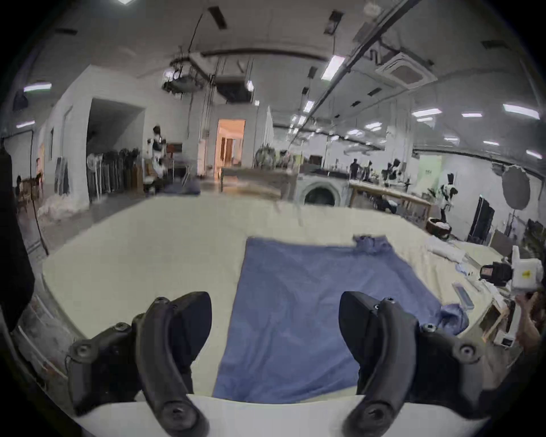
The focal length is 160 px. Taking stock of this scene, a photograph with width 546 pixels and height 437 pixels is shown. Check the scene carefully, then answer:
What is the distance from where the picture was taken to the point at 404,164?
5.135 m

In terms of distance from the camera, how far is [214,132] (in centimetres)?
577.0

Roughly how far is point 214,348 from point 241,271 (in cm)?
21.9

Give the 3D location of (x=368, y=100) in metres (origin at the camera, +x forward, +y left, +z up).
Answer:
(6.272, -5.218, 6.453)

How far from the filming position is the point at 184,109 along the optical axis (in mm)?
4736

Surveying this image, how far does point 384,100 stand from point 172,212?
798.2 centimetres

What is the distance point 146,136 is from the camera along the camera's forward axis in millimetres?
3405

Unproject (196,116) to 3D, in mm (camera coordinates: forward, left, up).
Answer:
(4904, 2925, 3876)

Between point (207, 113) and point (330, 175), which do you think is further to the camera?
point (207, 113)

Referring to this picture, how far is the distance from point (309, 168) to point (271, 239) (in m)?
1.240

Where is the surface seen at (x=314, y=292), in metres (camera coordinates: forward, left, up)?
(0.373, -0.104, -0.185)

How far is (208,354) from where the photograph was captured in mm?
202

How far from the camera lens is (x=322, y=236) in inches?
26.96

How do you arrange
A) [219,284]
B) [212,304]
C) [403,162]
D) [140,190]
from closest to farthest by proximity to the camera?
[212,304] < [219,284] < [140,190] < [403,162]

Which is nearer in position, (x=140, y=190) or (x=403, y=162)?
(x=140, y=190)

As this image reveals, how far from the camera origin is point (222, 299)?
0.323 m

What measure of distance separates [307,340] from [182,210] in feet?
2.521

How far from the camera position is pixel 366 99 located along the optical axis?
20.566 feet

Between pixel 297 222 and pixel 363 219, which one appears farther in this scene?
pixel 363 219

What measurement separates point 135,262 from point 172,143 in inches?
223.34

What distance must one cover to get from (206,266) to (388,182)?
5027mm

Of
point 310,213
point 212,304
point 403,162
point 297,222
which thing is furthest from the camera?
point 403,162

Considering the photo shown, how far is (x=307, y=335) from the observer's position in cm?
25.9
